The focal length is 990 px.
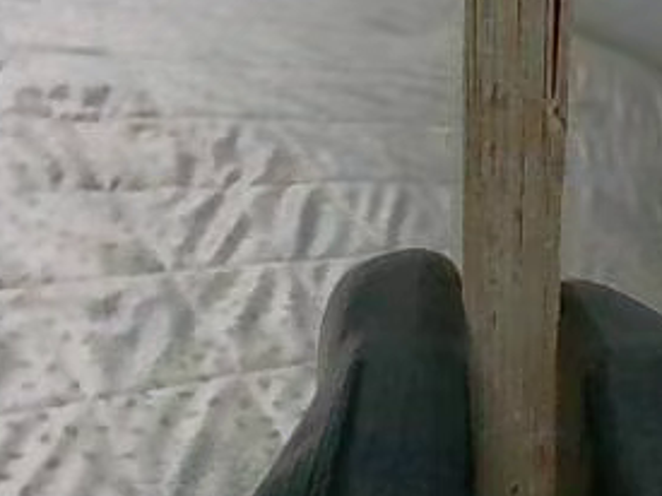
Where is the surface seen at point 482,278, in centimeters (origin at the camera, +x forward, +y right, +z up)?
(8.0, 1.3, -0.3)

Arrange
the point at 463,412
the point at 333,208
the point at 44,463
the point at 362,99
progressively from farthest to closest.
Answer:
1. the point at 362,99
2. the point at 333,208
3. the point at 44,463
4. the point at 463,412

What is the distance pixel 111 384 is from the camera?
0.584 m

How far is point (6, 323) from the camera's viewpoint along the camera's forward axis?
0.595 metres

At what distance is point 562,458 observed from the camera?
77mm

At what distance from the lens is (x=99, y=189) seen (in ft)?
2.397

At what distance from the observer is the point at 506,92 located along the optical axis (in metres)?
0.080

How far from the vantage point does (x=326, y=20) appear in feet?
3.762

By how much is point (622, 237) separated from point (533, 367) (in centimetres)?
94.5

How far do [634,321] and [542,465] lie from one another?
0.015m

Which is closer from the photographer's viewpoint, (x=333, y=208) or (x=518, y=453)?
(x=518, y=453)

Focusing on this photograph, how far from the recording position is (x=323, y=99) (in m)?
0.975

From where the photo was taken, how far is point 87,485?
523 mm

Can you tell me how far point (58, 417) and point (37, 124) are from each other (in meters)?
0.298

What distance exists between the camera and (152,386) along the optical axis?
0.592 metres

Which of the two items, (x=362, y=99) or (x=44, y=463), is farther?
(x=362, y=99)

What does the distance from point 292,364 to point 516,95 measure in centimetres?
57.9

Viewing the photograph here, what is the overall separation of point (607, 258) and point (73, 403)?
559 millimetres

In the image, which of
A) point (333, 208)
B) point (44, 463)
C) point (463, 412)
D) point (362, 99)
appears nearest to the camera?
point (463, 412)

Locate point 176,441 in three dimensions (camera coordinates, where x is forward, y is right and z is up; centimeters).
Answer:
(56.5, -8.5, -11.0)

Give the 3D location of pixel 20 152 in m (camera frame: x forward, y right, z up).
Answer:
(0.732, -0.221, 0.068)

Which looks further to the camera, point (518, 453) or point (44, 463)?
point (44, 463)
